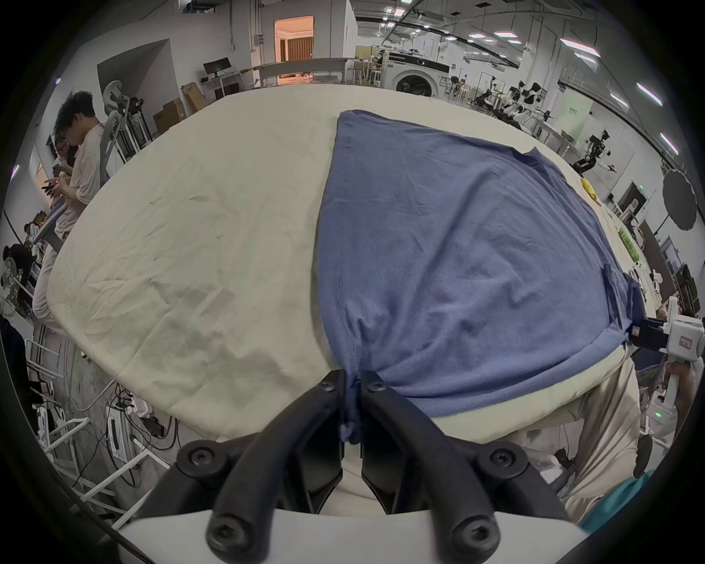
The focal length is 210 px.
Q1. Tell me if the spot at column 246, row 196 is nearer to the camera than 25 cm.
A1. yep

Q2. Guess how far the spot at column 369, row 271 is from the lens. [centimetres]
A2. About 18.1 cm from the camera.

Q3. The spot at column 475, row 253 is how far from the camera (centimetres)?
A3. The spot at column 475, row 253 sits about 20.3 cm away.

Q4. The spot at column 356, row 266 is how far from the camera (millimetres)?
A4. It's 182 mm away.

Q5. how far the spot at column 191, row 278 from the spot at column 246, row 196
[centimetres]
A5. Estimated: 10.0 cm.

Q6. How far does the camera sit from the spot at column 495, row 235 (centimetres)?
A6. Maybe 21.4 cm.

